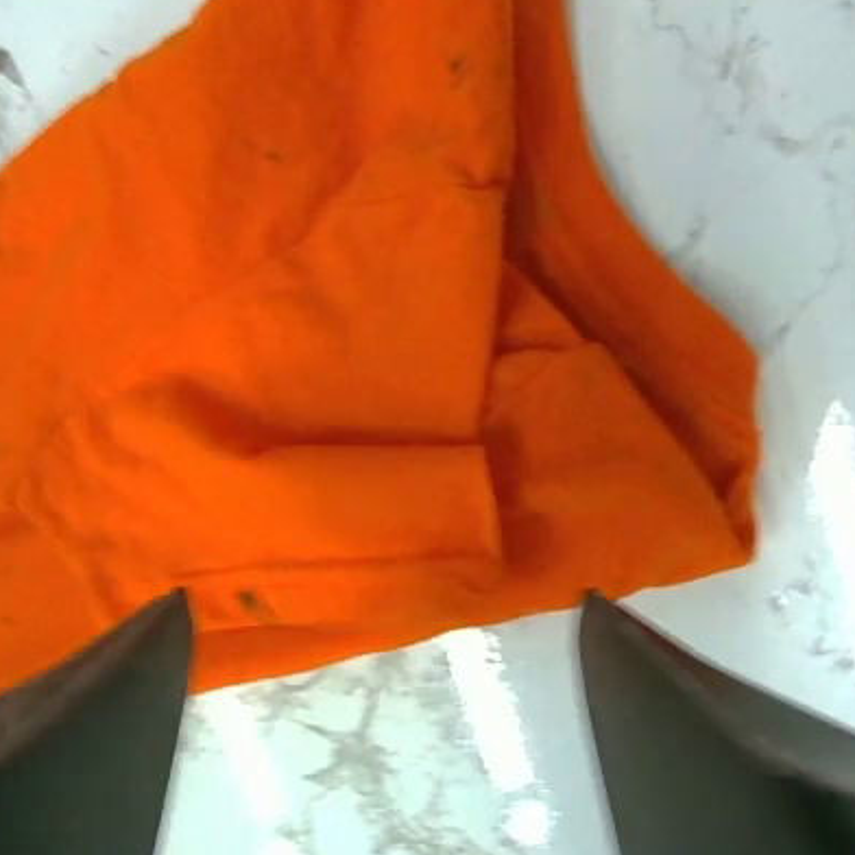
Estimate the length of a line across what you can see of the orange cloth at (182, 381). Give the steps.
Physical size ≈ 19.4 cm
Endpoints: (115, 81), (249, 677)
Apparent size = sqrt((249 - 115)^2 + (677 - 81)^2) = 611 px
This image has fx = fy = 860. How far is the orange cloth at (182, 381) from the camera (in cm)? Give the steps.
Depth = focal length * physical size / apparent size = 860 * 19.4 / 611 = 27.3 cm
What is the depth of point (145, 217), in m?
0.27
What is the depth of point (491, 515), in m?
0.23
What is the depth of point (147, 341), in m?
0.28
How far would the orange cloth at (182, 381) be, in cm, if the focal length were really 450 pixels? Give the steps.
Depth = focal length * physical size / apparent size = 450 * 19.4 / 611 = 14.3 cm
